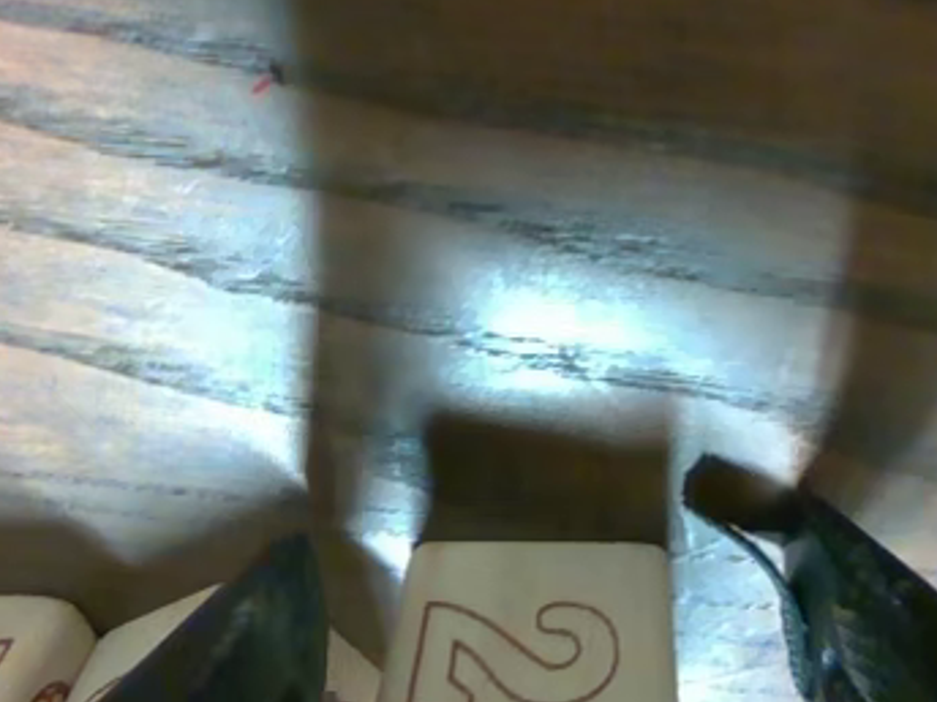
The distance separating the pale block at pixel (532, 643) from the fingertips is 0.8 centimetres.
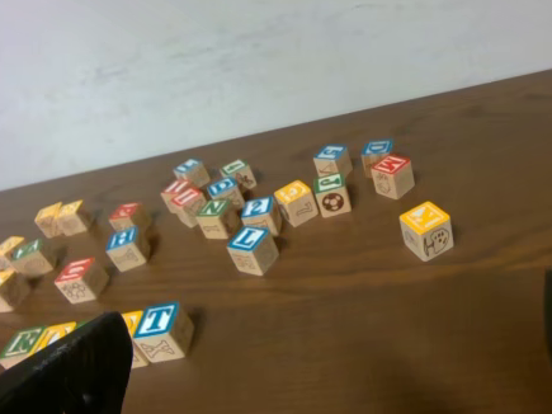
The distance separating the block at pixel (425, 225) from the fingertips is 23.4 centimetres.
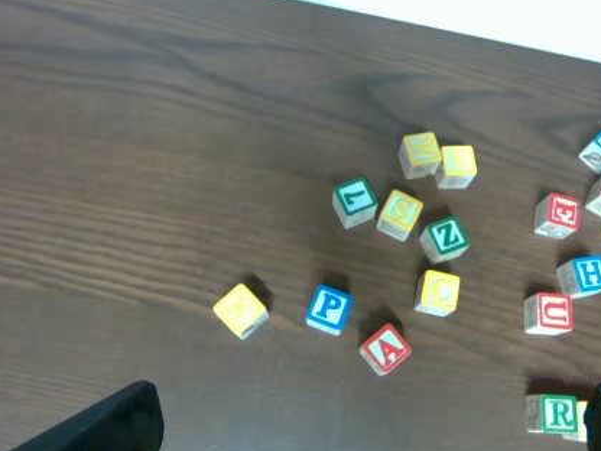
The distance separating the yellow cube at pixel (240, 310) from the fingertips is 29.0 centimetres.
